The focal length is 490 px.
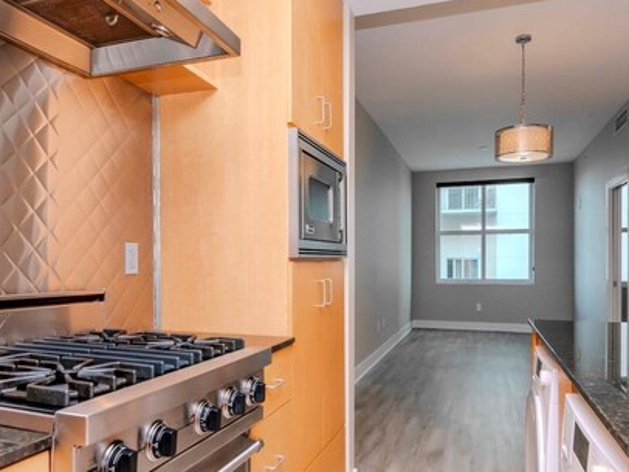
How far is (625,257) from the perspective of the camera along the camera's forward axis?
5.05 m

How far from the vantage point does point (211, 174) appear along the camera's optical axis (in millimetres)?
1854

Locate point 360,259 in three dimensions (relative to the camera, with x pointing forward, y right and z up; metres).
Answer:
(4.72, 0.45, -0.23)

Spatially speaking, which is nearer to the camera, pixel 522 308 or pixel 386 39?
pixel 386 39

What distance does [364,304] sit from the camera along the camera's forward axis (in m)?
4.96

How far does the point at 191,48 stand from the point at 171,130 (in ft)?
1.61

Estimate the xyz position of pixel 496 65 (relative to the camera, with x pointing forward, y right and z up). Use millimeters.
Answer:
(3814, 1405, 1302)

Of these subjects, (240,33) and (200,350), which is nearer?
(200,350)

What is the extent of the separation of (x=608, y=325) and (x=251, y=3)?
1943 millimetres

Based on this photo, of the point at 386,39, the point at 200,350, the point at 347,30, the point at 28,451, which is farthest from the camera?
the point at 386,39

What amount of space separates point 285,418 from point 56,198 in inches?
39.7

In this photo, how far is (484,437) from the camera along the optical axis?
3090 millimetres

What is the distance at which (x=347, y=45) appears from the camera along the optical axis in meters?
2.46

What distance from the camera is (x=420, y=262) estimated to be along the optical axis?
8.19m

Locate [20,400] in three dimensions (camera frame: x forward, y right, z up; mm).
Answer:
(862, -511, -289)

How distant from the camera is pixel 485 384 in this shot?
4421 mm

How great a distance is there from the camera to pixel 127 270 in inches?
70.5

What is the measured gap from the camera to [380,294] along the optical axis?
5734 mm

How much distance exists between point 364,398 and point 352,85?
2617 mm

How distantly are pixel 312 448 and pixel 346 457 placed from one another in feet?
1.65

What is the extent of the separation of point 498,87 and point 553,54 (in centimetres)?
70

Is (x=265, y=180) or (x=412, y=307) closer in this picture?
(x=265, y=180)

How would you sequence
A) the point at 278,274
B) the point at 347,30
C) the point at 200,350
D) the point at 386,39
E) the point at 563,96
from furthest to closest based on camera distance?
the point at 563,96, the point at 386,39, the point at 347,30, the point at 278,274, the point at 200,350
